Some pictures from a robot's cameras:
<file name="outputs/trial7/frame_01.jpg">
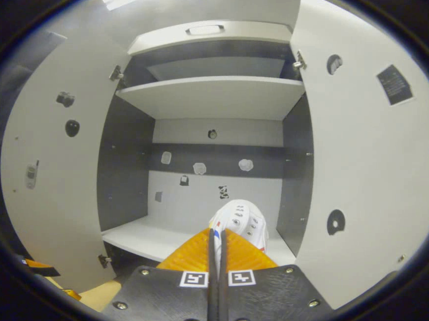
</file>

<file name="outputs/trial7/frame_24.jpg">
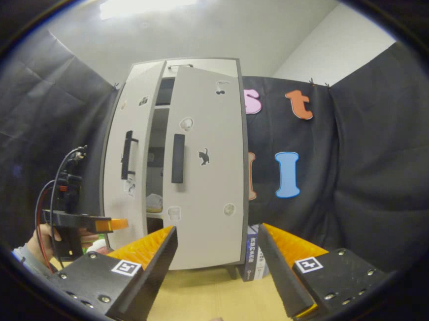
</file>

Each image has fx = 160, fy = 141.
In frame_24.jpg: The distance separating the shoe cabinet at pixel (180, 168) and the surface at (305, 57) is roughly 205 cm.
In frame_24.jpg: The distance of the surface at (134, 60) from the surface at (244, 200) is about 261 cm.
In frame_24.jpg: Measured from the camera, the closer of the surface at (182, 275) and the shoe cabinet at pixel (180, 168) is the shoe cabinet at pixel (180, 168).
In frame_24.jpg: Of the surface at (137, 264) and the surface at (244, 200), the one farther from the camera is the surface at (244, 200).
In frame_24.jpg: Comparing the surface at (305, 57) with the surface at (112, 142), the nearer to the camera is the surface at (112, 142).
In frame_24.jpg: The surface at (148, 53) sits 161 cm from the camera.
